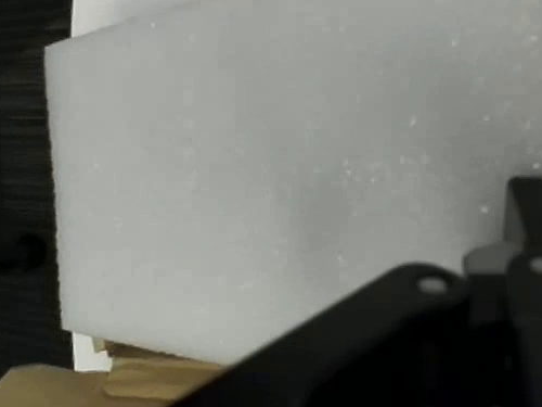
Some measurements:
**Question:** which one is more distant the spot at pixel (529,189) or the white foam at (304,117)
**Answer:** Farther: the white foam at (304,117)

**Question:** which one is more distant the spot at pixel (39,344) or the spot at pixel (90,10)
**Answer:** Farther: the spot at pixel (39,344)

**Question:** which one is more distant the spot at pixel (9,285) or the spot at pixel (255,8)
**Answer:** Farther: the spot at pixel (9,285)

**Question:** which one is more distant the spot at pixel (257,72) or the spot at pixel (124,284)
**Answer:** Farther: the spot at pixel (124,284)

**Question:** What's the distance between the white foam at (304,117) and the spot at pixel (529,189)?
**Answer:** Looks like 0.089m.

